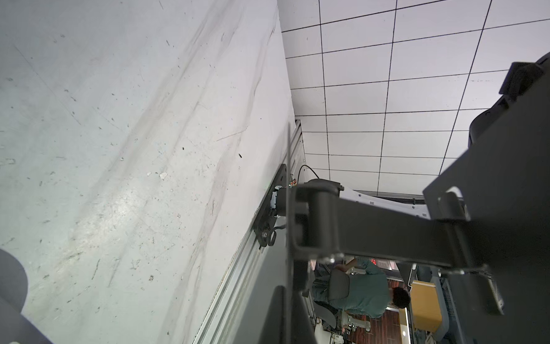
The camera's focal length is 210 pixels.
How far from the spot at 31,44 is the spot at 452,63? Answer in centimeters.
66.9
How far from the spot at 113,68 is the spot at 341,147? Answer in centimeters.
61.6
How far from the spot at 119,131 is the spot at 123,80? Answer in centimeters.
4.1
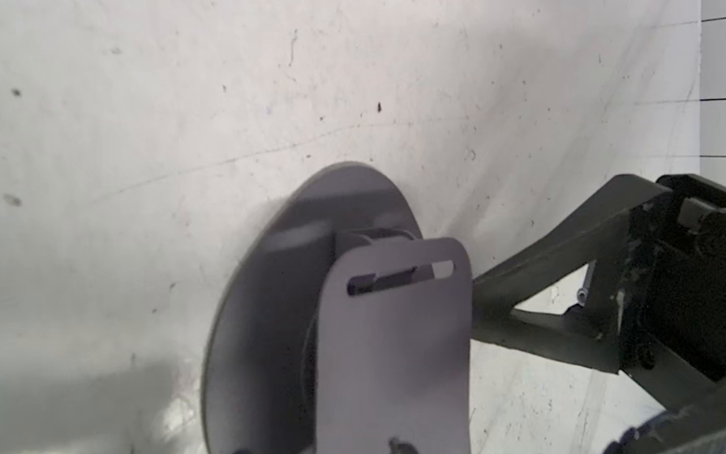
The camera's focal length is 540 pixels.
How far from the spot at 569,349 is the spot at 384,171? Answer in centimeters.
9.2
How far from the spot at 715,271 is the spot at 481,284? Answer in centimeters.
7.2
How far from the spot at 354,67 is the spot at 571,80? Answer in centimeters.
17.4
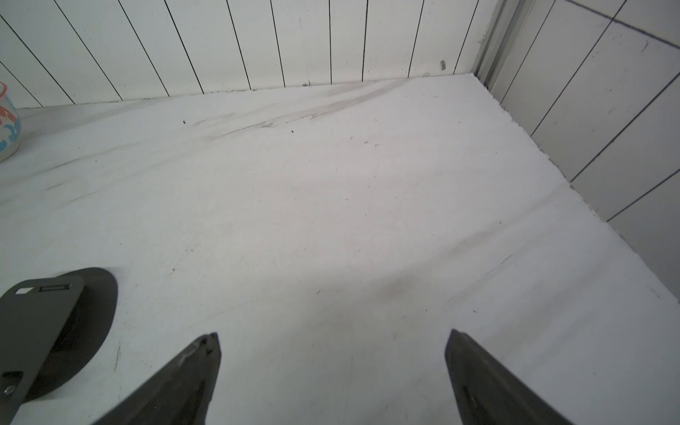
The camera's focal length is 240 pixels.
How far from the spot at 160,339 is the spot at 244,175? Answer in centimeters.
15.2
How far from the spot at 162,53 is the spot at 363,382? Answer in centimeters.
46.7
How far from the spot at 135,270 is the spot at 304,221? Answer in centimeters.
14.1
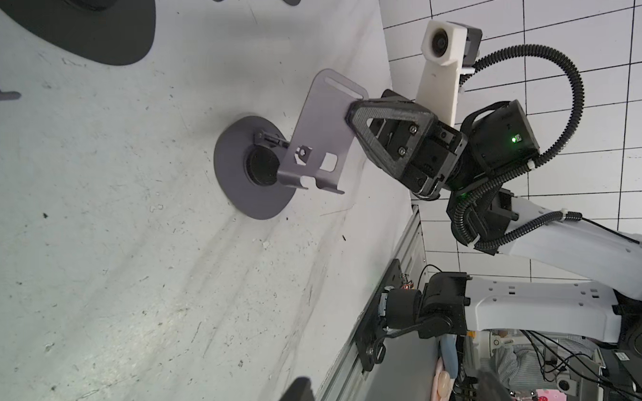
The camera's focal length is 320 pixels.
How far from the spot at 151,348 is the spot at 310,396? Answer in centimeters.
17.7
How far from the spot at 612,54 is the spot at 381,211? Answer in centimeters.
47.6
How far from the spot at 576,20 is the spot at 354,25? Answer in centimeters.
38.4
